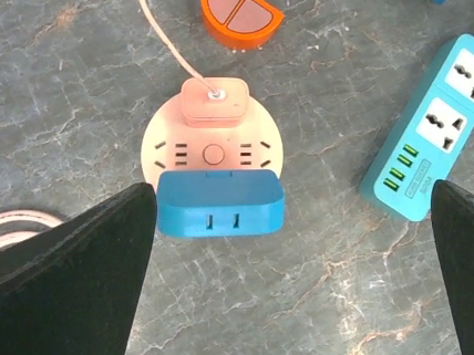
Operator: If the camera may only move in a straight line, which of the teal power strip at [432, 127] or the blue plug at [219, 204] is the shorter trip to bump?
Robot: The blue plug
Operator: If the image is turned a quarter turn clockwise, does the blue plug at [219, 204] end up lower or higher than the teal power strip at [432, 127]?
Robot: Higher
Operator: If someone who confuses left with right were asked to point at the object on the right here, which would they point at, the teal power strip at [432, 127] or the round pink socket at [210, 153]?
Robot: The round pink socket
